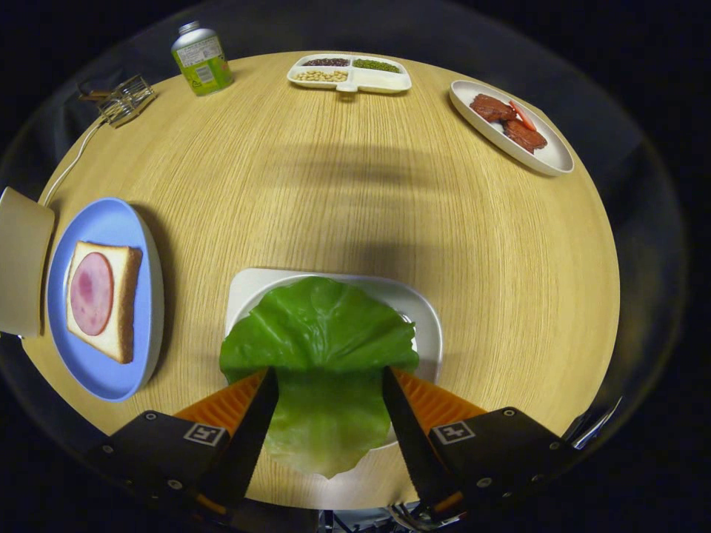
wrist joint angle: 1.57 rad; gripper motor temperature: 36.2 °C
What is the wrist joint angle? 1.57 rad
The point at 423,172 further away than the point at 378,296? Yes
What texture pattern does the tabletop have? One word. Woodgrain
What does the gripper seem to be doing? It seems to be picking up or placing a green lettuce leaf at a white tray, perhaps to make a sandwich.
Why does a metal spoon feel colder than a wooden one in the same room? Metal conducts heat away from your hand faster than wood does.
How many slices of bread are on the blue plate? There is one slice of bread on the blue plate.
